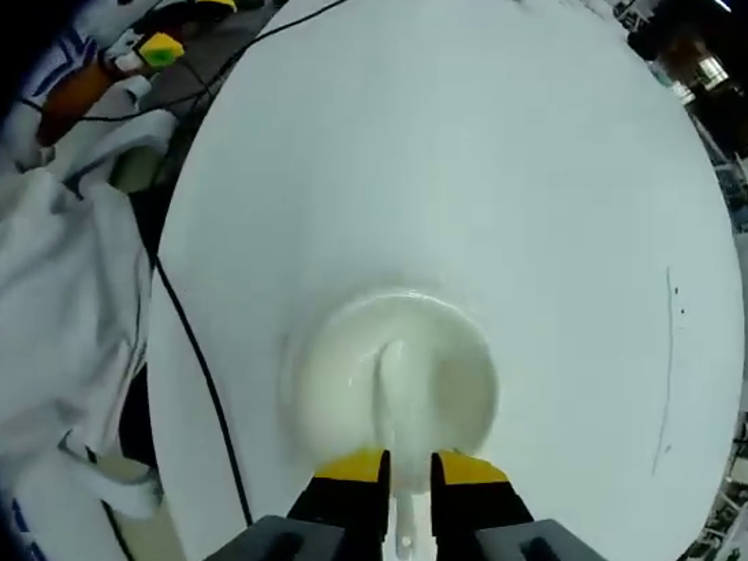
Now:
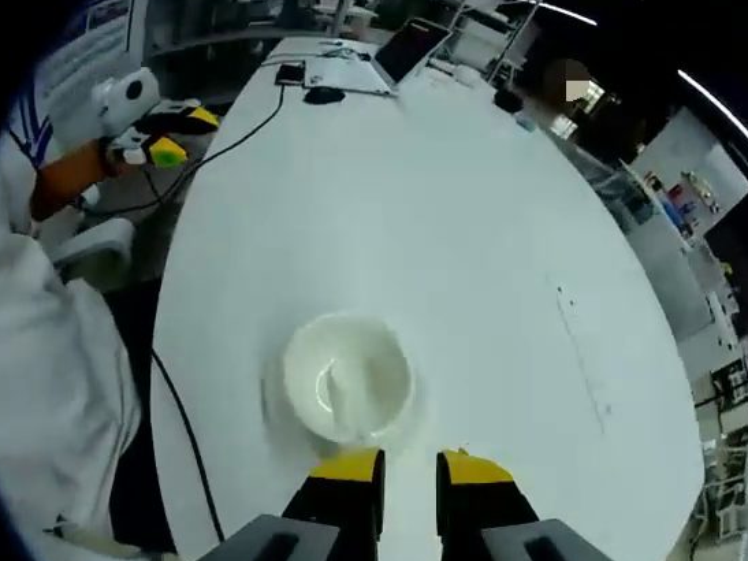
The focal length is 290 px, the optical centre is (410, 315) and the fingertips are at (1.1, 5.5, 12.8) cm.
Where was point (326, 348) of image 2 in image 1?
[383, 330]
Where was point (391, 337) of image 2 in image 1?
[476, 335]
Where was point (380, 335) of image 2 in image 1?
[462, 332]
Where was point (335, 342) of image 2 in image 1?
[399, 328]
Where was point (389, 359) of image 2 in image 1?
[470, 366]
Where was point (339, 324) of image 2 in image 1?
[409, 308]
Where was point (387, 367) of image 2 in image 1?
[465, 377]
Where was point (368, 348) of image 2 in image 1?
[443, 345]
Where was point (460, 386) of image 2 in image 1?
[541, 395]
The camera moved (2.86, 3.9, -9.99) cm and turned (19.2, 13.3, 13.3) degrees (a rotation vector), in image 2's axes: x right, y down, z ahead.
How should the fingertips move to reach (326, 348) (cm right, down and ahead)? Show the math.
Same point in image 1: (383, 330)
Lens distortion: small
Without the rotation = (383, 330) rotated by (-19.2, -13.3, -13.3) degrees = (324, 452)
Shift in y = 452 − 348 = 104 px
Pixels from centre = 452 − 315 = 137 px
Depth = (focal length × move down − pixels from centre × move ahead) ÷ shift = (290 × 3.9 − 137 × (-9.99)) ÷ 104 = (1131 − (-1368.63)) ÷ 104 = 2499.63 ÷ 104 = 24.0 cm
Right of the camera ≈ -7.2 cm
Down from the camera ≈ 2.8 cm
From the fingertips = (right, down, depth) − fingertips = (-7.2, 2.8, 24.0) − (1.1, 5.5, 12.8) = (-8.3, -2.7, 11.2) cm
Would closing now pinch that exact spot? no
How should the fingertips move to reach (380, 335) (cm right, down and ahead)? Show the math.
Same point in image 1: (462, 332)
Lens distortion: small
Without the rotation = (462, 332) rotated by (-19.2, -13.3, -13.3) degrees = (410, 428)
Shift in y = 428 − 335 = 93 px
Pixels from centre = 428 − 315 = 113 px
Depth = (focal length × move down − pixels from centre × move ahead) ÷ shift = (290 × 3.9 − 113 × (-9.99)) ÷ 93 = (1131 − (-1128.87)) ÷ 93 = 2259.87 ÷ 93 = 24.3 cm
Right of the camera = (x − centre x) × depth ÷ focal length = (380 − 410) × 24.3 ÷ 290 = -2.5 cm
Down from the camera = (y − centre y) × depth ÷ focal length = (335 − 315) × 24.3 ÷ 290 = 1.7 cm
From the fingertips = (right, down, depth) − fingertips = (-2.5, 1.7, 24.3) − (1.1, 5.5, 12.8) = (-3.6, -3.8, 11.5) cm
Would closing now pinch that exact spot? no
